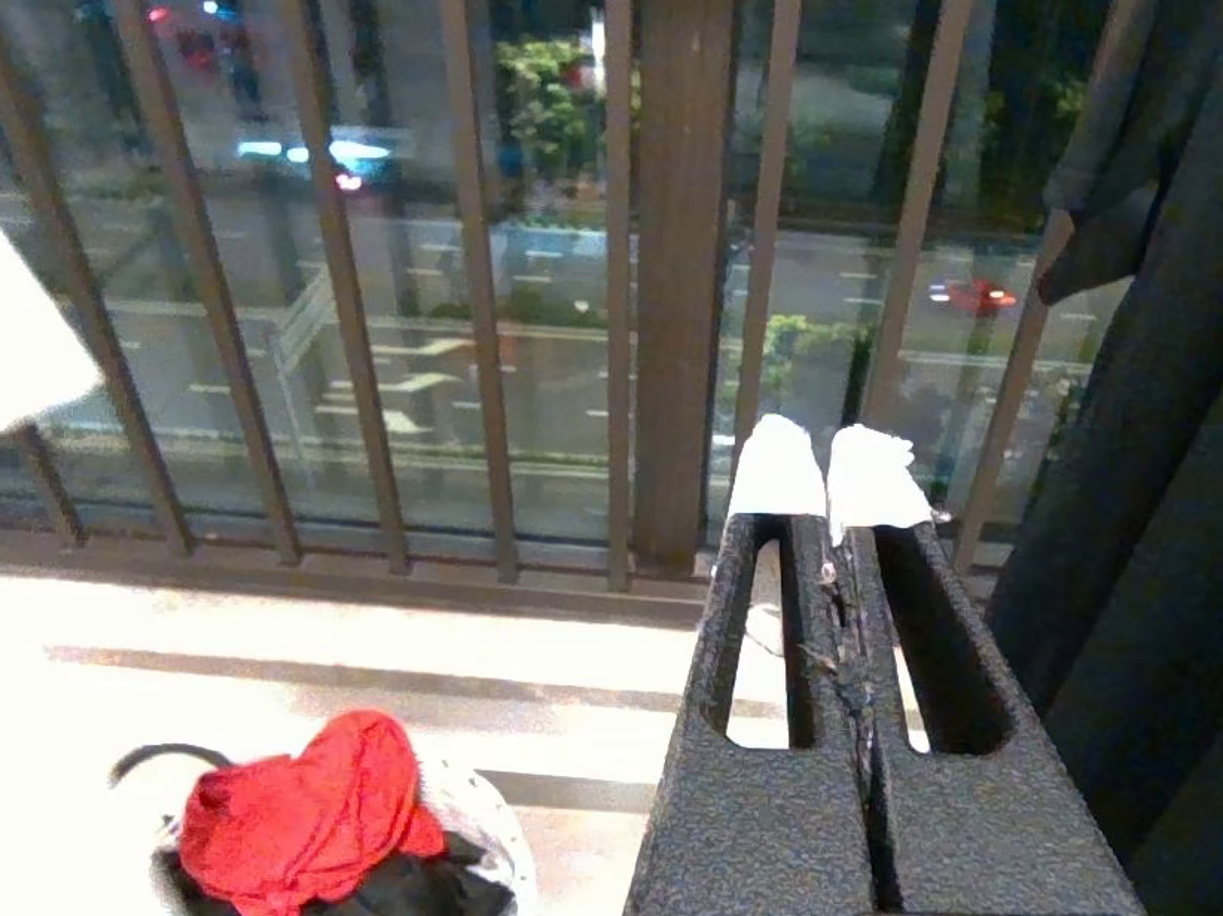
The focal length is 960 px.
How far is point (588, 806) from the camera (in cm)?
121.5
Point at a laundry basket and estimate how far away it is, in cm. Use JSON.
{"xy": [460, 797], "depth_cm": 90.0}
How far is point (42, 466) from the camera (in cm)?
114.9
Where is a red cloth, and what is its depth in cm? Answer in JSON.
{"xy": [295, 824], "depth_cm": 83.1}
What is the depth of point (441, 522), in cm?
116.8
